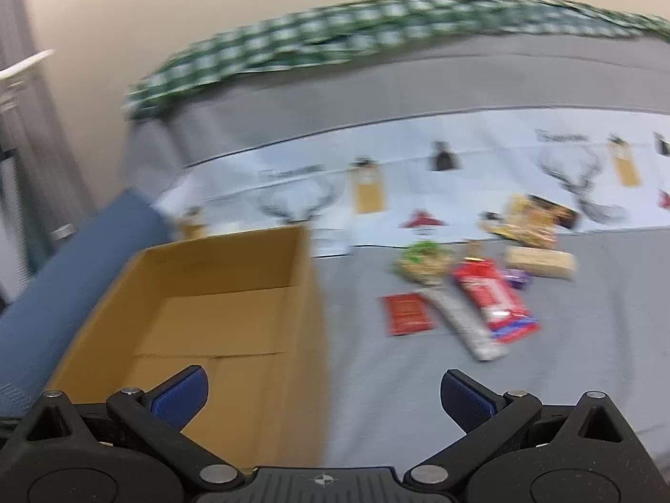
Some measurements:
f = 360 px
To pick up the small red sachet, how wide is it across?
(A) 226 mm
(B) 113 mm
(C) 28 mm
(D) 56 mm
(D) 56 mm
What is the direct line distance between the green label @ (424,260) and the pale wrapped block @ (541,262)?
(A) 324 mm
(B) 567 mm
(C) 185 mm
(C) 185 mm
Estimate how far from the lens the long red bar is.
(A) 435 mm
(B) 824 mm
(A) 435 mm
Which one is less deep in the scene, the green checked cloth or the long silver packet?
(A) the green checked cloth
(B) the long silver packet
(B) the long silver packet
